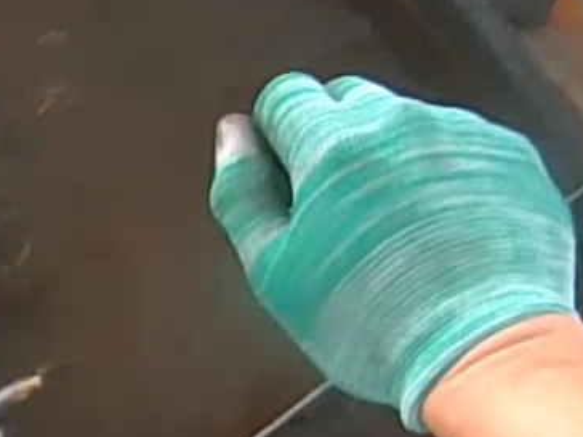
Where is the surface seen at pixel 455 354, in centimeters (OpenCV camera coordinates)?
(5.2, 4.2, 32.6)

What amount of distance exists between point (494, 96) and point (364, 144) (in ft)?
0.529

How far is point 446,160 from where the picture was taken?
0.342 meters

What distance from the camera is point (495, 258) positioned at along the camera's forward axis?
339mm

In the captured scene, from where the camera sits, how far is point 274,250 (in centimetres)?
35.1

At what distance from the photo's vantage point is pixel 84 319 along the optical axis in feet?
2.025

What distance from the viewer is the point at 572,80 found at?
0.420m

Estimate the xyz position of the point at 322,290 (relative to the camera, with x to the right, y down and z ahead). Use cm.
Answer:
(1.0, 2.3, 34.0)

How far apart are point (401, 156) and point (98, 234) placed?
32.3 cm

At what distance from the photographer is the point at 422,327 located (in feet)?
1.083

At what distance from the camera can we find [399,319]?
0.332 m

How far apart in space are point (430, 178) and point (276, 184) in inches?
2.26

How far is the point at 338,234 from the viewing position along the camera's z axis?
1.101 ft

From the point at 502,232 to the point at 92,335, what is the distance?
33.7cm

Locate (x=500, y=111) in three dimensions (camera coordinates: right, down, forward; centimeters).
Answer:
(9.8, -5.1, 47.9)

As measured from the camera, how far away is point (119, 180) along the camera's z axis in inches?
24.43

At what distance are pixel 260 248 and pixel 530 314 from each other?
94 mm

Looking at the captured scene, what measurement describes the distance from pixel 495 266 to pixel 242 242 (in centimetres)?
8.8
